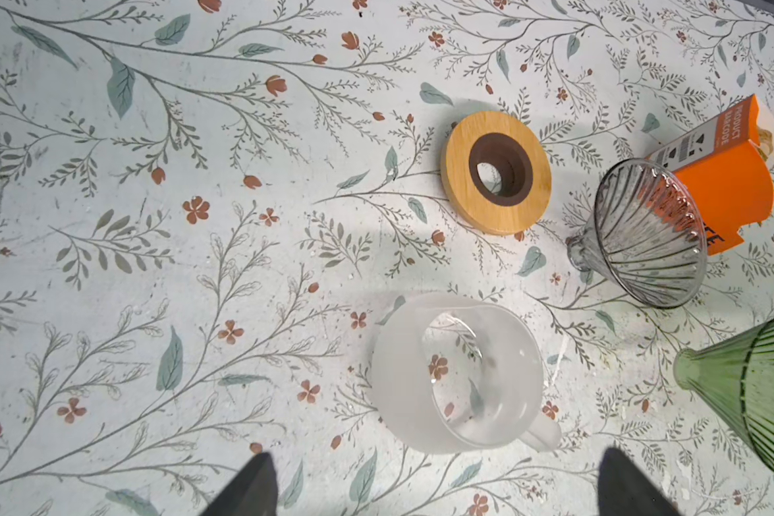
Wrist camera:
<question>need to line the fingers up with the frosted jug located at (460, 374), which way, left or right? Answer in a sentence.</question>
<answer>To reach the frosted jug located at (460, 374), the hand has to go right.</answer>
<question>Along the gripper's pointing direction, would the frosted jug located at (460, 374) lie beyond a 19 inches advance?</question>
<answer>No</answer>
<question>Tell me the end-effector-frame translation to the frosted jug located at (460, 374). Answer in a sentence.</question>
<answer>The hand-frame displacement from the fingertips to the frosted jug located at (460, 374) is 0.9 inches to the right, 6.4 inches down and 7.6 inches forward.</answer>
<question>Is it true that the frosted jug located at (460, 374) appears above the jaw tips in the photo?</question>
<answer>Yes.</answer>
